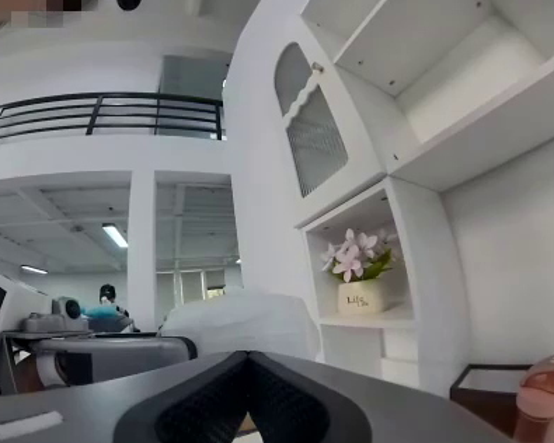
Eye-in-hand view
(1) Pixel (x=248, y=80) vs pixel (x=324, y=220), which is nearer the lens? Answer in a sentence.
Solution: In the depth comparison of pixel (x=248, y=80) and pixel (x=324, y=220), the closer one is pixel (x=324, y=220).
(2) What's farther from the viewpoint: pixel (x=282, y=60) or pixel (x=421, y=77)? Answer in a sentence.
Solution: As for pixel (x=282, y=60) and pixel (x=421, y=77), the farther away is pixel (x=282, y=60).
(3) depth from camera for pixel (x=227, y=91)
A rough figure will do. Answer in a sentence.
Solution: The distance from the camera to pixel (x=227, y=91) is 96 inches.
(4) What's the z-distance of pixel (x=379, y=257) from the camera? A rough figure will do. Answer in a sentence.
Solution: The distance from the camera to pixel (x=379, y=257) is 19 inches.
